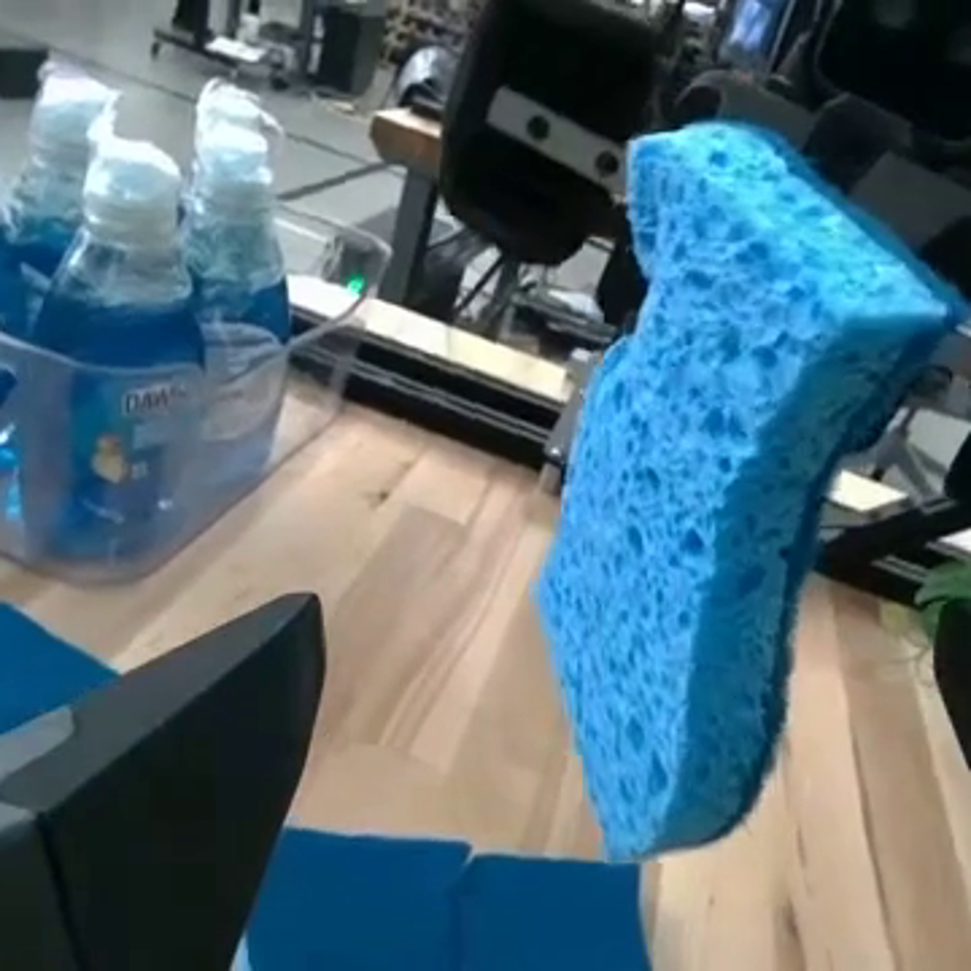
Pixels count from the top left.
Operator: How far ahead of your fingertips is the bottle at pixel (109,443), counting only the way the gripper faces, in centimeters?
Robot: Something like 22.7 cm.
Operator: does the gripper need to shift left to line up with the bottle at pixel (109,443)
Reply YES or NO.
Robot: YES
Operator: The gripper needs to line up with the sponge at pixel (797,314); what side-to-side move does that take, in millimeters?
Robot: That's 15 mm right.
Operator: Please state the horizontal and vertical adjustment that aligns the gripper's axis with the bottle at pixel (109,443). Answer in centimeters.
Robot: It's 18.9 cm left and 4.2 cm down.
